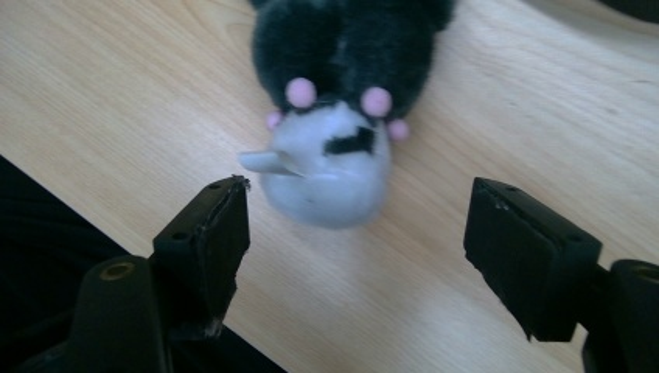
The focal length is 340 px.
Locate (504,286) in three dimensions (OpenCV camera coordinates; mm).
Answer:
(43, 25, 82)

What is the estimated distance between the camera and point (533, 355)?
160mm

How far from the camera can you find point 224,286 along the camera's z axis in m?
0.080

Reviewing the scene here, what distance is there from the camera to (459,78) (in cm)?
15.4

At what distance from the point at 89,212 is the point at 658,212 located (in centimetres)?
29.0

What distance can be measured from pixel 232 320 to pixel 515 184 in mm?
162

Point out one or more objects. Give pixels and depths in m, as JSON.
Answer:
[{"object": "small plush toy", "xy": [334, 117], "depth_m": 0.120}]

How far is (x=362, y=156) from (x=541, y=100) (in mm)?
91

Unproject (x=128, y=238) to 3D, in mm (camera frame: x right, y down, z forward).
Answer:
(-117, 31, 196)

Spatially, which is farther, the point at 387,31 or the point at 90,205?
the point at 90,205

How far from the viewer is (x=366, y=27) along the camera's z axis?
11.5cm

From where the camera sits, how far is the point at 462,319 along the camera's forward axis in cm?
16.4

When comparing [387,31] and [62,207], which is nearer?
[387,31]

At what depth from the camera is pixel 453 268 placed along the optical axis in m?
0.163

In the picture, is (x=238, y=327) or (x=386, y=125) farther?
(x=238, y=327)

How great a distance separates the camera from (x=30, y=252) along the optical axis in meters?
0.221

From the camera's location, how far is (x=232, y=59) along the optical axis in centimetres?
17.4

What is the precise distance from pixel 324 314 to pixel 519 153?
0.406 feet
